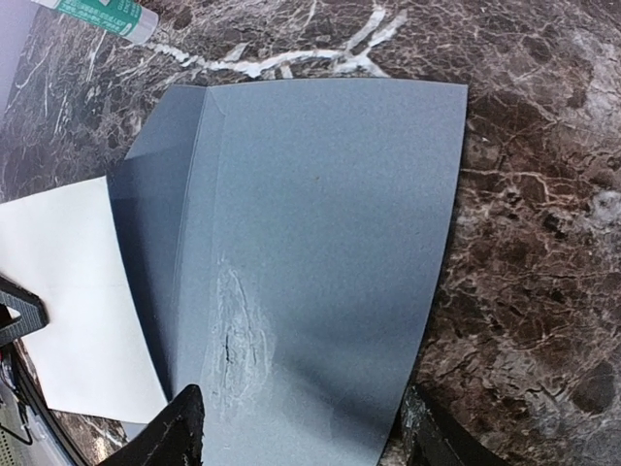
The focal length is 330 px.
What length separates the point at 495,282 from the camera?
8.4 centimetres

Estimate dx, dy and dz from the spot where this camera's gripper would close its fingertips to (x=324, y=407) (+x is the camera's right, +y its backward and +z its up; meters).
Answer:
(0.008, -0.013, -0.009)

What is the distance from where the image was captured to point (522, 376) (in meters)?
0.078

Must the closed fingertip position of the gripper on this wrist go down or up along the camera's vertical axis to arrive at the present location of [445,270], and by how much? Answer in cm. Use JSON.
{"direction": "up", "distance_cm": 4.1}

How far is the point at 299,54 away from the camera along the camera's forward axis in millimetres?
117

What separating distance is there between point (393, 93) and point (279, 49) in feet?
0.177

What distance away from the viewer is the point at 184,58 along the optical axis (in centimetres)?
15.1

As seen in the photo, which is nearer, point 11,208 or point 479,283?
point 479,283

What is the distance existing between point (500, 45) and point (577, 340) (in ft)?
0.307

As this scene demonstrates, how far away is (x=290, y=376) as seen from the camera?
113 millimetres

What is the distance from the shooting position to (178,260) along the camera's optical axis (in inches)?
5.61

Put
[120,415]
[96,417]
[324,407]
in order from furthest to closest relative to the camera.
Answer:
[96,417]
[120,415]
[324,407]

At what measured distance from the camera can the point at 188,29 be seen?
151mm

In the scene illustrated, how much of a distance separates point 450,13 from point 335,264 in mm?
96

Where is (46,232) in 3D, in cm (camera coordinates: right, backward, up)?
(-11.8, -12.2, 0.1)

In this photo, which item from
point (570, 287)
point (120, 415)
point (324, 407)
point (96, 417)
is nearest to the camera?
point (570, 287)

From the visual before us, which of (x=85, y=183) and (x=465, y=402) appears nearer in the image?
(x=465, y=402)

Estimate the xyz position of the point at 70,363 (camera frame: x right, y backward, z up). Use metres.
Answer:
(-0.127, -0.142, -0.071)

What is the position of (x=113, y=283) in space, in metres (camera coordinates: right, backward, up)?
(-0.084, -0.132, -0.022)

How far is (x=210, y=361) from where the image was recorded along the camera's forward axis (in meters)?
0.132

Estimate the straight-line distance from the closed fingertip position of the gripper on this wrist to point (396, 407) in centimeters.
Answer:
3.1

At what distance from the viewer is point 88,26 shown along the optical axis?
0.231 metres

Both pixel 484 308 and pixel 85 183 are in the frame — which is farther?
pixel 85 183

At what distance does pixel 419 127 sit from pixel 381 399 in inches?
3.44

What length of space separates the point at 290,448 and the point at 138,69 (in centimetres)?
21.9

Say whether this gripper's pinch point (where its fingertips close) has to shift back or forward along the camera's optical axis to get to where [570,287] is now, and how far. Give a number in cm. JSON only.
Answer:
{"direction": "back", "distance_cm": 2.1}

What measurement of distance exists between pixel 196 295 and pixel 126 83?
0.480 ft
